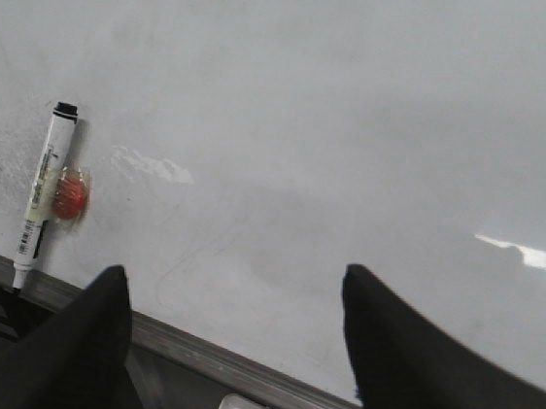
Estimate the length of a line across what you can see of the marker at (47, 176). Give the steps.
Real span: about 14.1 cm
Edge pixels: (15, 290), (68, 104)
Apparent span = sqrt((68 - 15)^2 + (290 - 104)^2) = 193 px
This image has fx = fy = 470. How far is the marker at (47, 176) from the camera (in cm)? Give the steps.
Distance = focal length * real span / apparent span = 470 * 14.1 / 193 = 34.3 cm
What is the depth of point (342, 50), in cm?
26.7
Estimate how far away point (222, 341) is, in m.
0.292
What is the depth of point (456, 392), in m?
0.064
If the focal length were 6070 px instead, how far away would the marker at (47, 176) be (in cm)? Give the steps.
Distance = focal length * real span / apparent span = 6070 * 14.1 / 193 = 443.5 cm
